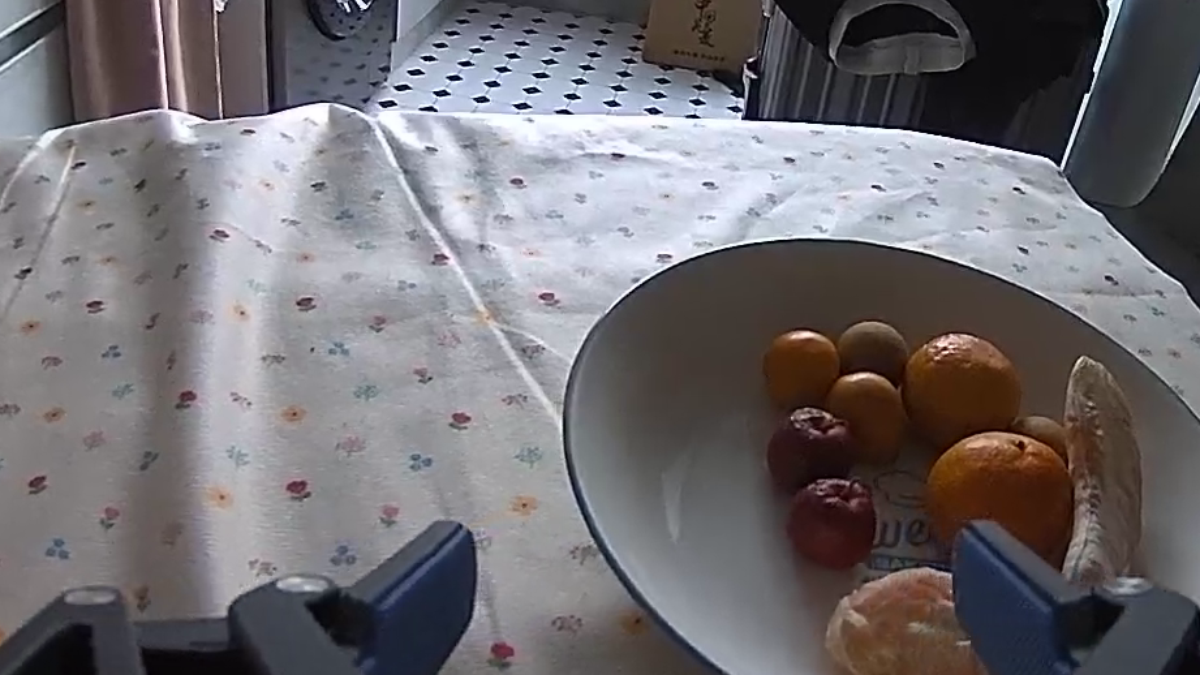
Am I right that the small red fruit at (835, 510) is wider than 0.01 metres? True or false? true
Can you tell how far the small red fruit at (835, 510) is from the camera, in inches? 10.5 inches
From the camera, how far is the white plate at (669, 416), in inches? 11.4 inches
